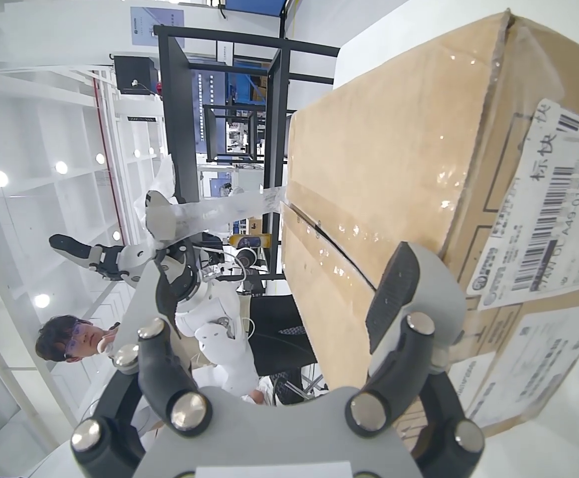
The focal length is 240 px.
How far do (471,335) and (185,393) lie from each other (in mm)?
124

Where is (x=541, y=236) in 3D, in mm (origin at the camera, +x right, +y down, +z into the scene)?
(106, -1, 94)

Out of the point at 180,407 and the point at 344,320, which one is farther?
the point at 344,320

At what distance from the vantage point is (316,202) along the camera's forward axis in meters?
0.233

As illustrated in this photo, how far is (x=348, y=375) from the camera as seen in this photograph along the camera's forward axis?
178mm

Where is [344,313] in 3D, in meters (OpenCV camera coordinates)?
(0.040, 0.059, 0.183)

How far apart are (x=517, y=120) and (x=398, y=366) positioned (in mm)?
87

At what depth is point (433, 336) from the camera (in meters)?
0.069

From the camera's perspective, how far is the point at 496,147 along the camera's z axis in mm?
76

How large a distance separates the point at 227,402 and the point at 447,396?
65 mm

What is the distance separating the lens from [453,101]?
0.260ft

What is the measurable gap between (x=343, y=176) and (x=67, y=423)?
5.078 m

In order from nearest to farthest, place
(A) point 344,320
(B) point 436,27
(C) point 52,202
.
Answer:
(A) point 344,320, (B) point 436,27, (C) point 52,202

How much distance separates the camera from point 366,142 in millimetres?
139

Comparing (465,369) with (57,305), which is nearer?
(465,369)

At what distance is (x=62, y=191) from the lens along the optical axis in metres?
3.787

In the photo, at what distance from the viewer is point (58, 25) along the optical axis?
2546 millimetres

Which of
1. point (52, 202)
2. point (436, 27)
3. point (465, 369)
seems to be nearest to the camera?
point (465, 369)

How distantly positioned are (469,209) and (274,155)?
84.7 cm

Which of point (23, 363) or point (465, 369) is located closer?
point (465, 369)

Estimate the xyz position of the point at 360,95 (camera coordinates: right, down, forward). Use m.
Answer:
(0.042, -0.085, 0.142)

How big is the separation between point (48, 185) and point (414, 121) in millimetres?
5187

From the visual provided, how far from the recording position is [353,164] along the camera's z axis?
0.514 feet
